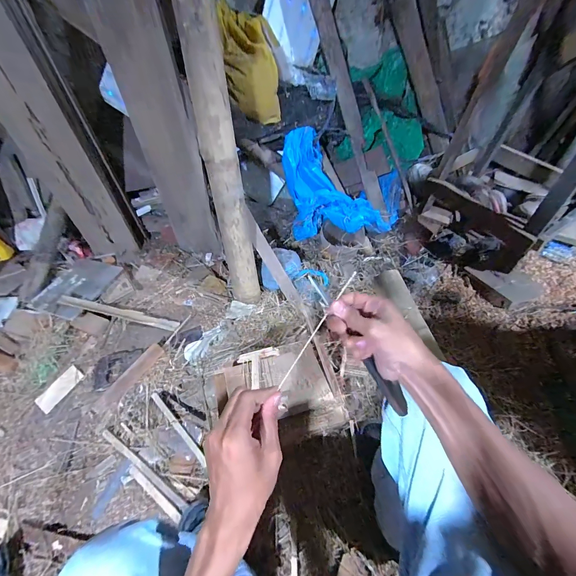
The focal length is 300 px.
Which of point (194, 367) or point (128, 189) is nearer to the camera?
point (194, 367)

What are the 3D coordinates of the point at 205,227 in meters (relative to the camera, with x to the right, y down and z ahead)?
(-0.280, -0.206, 1.029)

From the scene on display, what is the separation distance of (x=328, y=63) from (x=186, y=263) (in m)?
0.782

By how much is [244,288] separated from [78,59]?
2.766ft

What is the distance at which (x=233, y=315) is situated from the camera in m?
0.923

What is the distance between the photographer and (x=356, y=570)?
0.606 metres

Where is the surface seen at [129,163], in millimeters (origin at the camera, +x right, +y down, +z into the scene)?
(-548, -431, 1051)

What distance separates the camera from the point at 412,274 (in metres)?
1.013

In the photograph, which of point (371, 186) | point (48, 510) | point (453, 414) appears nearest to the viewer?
point (453, 414)

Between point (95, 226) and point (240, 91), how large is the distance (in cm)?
66.6

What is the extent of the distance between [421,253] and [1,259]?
1.474 m

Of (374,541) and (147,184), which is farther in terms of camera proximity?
(147,184)

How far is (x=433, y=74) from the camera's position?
38.93 inches

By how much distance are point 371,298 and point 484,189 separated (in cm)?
94.2

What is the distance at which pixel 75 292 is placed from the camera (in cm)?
97.3

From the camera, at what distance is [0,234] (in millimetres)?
1069

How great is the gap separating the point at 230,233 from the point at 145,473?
24.79 inches

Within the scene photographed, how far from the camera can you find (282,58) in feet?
3.134

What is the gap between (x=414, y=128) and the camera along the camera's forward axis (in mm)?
978

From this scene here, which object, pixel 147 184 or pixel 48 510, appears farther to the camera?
pixel 147 184

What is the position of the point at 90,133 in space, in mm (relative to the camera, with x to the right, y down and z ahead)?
(-595, -463, 912)

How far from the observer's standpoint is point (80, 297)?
37.89 inches

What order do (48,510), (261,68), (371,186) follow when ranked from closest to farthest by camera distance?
(48,510), (261,68), (371,186)
